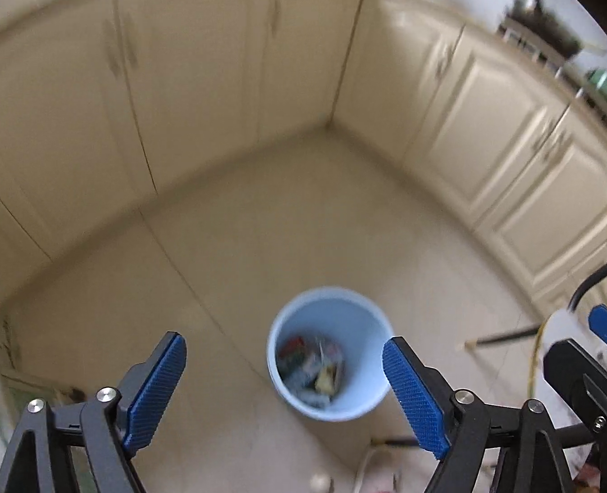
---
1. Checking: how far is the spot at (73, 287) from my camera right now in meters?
About 0.422 meters from the camera.
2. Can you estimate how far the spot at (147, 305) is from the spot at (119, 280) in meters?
Just about 0.081 meters.
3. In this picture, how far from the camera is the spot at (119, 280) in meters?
It's about 0.451 meters away.
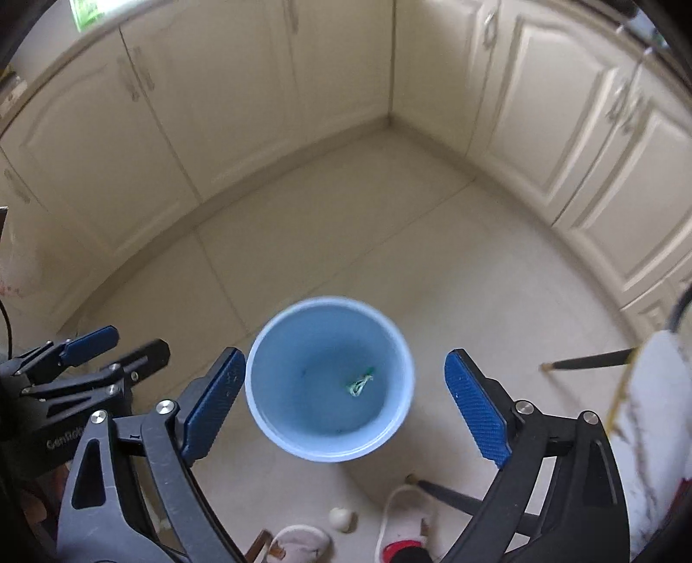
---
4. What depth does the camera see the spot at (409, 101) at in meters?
Roughly 0.868 meters.
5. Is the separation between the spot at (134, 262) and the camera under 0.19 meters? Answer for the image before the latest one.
no
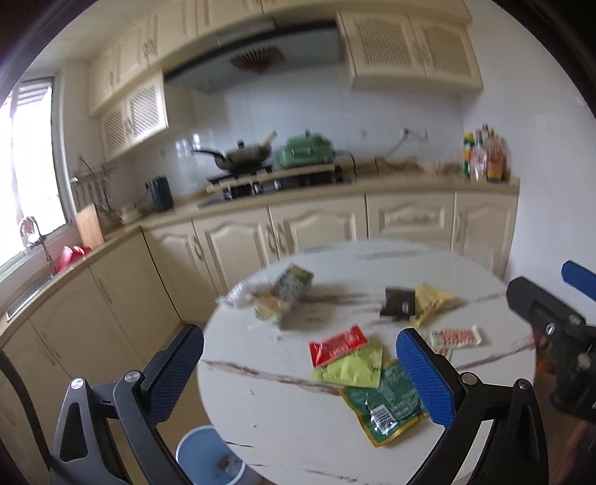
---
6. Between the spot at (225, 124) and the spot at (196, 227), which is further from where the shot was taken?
The spot at (225, 124), by depth.
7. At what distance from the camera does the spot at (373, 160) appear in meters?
Roughly 1.347 meters.
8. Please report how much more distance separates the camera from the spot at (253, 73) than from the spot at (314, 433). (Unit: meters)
Estimated 0.879 meters.
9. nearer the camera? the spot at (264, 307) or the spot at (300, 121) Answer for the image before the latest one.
The spot at (264, 307) is closer to the camera.
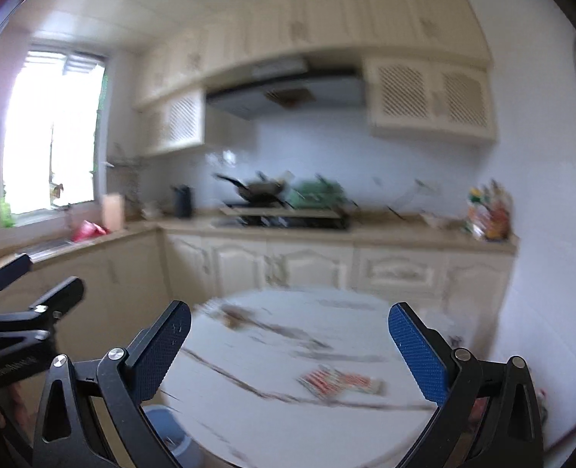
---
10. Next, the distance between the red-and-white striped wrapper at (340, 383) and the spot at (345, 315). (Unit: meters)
My estimate is 0.233 meters.
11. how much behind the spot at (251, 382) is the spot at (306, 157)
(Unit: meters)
Around 1.230 meters, I think.
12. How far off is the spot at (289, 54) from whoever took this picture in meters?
Close to 1.039 meters.
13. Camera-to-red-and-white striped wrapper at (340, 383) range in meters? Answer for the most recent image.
I'd say 0.329 meters.
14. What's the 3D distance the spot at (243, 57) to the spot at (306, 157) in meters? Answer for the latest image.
Straight line: 0.805 meters.
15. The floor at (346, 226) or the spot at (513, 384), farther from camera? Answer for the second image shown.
The floor at (346, 226) lies farther out.
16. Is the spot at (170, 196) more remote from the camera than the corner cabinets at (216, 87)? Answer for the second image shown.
yes
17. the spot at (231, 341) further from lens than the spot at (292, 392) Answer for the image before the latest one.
yes
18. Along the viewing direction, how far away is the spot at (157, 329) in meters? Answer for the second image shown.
The spot at (157, 329) sits about 0.576 meters away.
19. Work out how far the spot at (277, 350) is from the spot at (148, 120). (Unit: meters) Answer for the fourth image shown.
They're about 2.110 meters apart.
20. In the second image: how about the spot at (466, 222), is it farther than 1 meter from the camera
no
